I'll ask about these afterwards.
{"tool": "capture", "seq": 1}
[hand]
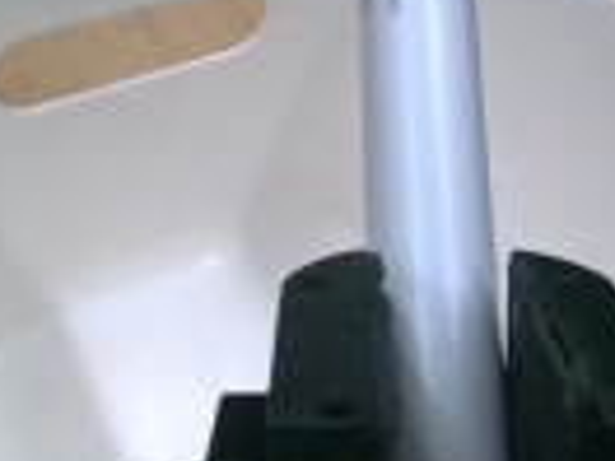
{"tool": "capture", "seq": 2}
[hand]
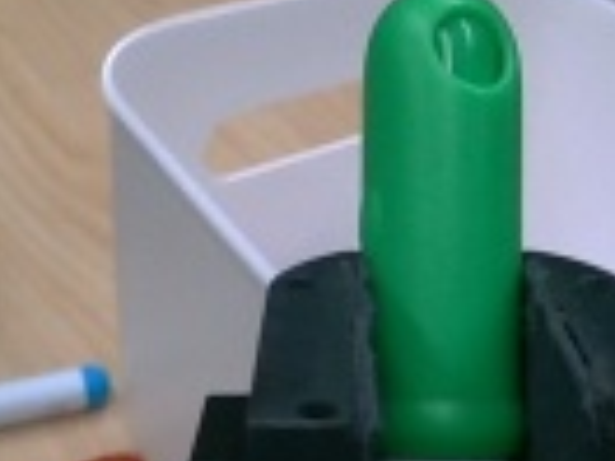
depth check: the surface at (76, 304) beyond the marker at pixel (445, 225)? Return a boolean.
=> true
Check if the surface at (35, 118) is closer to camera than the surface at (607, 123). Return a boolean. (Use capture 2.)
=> false
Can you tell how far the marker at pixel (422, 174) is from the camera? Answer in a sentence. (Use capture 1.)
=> The camera is 109 millimetres from the marker at pixel (422, 174).
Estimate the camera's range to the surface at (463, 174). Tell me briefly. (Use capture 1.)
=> Maybe 110 millimetres.
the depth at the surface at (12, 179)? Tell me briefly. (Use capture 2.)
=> 465 millimetres from the camera.
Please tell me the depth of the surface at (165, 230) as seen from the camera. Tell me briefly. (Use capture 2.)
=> Roughly 250 millimetres.
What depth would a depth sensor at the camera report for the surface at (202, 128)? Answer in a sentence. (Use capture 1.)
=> I'd estimate 323 millimetres.
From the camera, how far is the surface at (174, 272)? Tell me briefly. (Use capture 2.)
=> Approximately 255 millimetres.
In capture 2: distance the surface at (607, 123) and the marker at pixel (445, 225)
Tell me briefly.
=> Just about 272 millimetres.
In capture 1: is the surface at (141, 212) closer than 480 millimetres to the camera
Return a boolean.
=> true
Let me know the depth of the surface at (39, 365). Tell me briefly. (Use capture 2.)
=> Looks like 381 millimetres.
